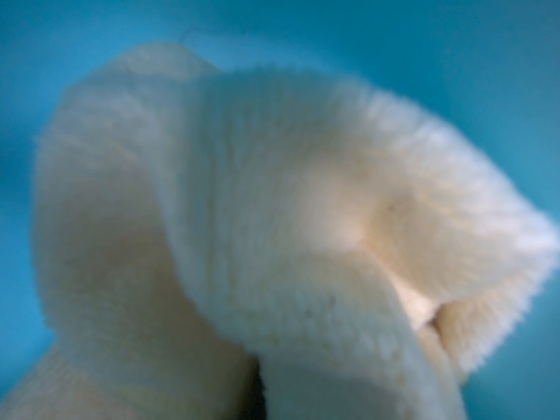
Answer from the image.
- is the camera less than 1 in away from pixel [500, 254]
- No
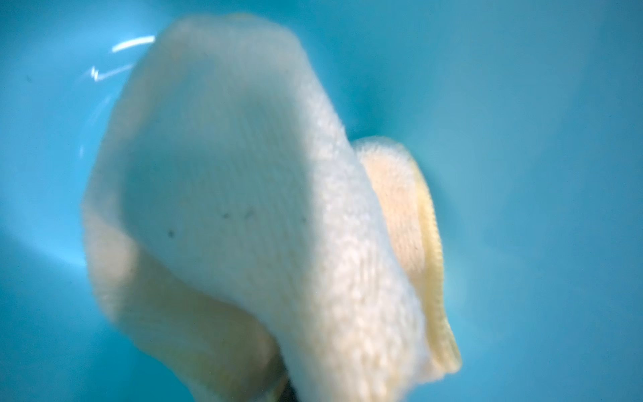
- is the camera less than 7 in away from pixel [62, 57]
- Yes
